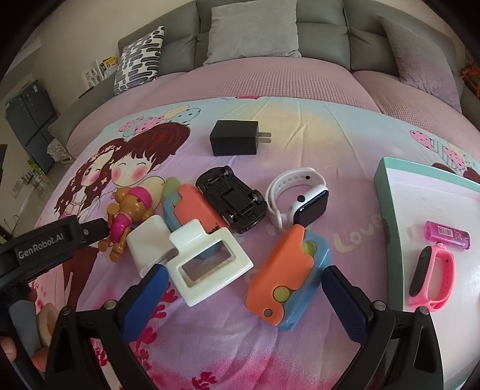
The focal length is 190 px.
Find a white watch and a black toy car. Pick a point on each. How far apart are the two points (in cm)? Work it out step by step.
White watch: pixel (309, 206), depth: about 12.8 cm
Black toy car: pixel (242, 206), depth: about 14.0 cm
Offset across the image: about 4.8 cm
Depth offset = 14.0 - 12.8 = 1.2 cm
Total distance = sqrt(offset across the image^2 + depth offset^2) = sqrt(4.8^2 + 1.2^2) = 4.9 cm
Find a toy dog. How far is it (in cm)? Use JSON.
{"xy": [134, 207], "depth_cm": 15.7}
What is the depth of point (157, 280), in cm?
9.1
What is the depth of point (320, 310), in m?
0.109
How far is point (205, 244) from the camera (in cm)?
12.1
